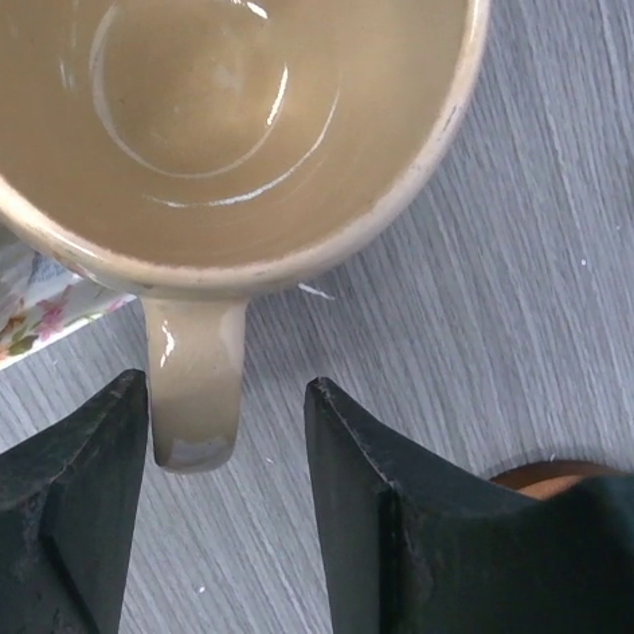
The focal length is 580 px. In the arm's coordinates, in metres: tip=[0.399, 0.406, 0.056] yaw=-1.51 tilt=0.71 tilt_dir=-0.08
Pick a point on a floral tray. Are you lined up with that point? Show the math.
Floral tray: at (66, 301)
Going straight down, the gripper lands at: (224, 389)
Offset right in the image ≈ -0.043 m
Offset up in the image ≈ 0.019 m
Image right, in the arm's axes = (cos(yaw), sin(yaw)) = (cos(-1.51), sin(-1.51)) = (0.061, -0.998)
Image up, in the arm's axes = (-sin(yaw), cos(yaw)) = (0.998, 0.061)
Move = offset right · image right + offset up · image up = -0.043 · (0.061, -0.998) + 0.019 · (0.998, 0.061) = (0.016, 0.044) m
New position = tip + move = (0.399, 0.406) + (0.016, 0.044) = (0.415, 0.450) m
Length of the move = √(0.016² + 0.044²) = 0.047 m
Lined up (within 0.02 m)? 0.047 ≥ 0.02, so no
